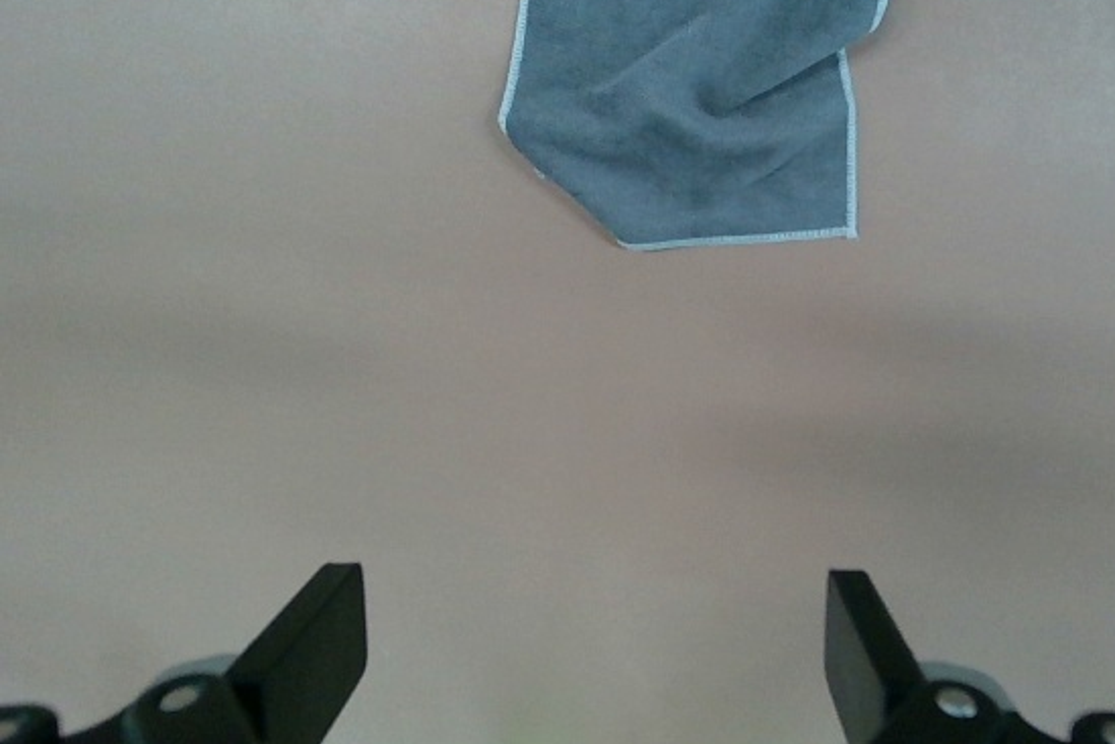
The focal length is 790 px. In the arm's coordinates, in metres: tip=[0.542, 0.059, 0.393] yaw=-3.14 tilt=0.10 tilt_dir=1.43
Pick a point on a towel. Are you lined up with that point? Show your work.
Towel: pixel (679, 86)
Where the gripper would land: (641, 265)
Offset right in the picture: about 0.026 m
Offset up in the picture: about 0.121 m
Picture right, in the arm's axes = (cos(yaw), sin(yaw)) = (cos(-3.14), sin(-3.14)) = (-1.000, -0.002)
Picture up, in the arm's axes = (-sin(yaw), cos(yaw)) = (0.002, -1.000)
Move = offset right * picture right + offset up * picture up = 0.026 * (-1.000, -0.002) + 0.121 * (0.002, -1.000) = (-0.026, -0.121) m
Target = tip + move = (0.542, 0.059) + (-0.026, -0.121) = (0.516, -0.062) m
Length of the move = sqrt((-0.026)^2 + (-0.121)^2) = 0.124 m
Lined up (within 0.02 m)? 0.124 >= 0.02, so no
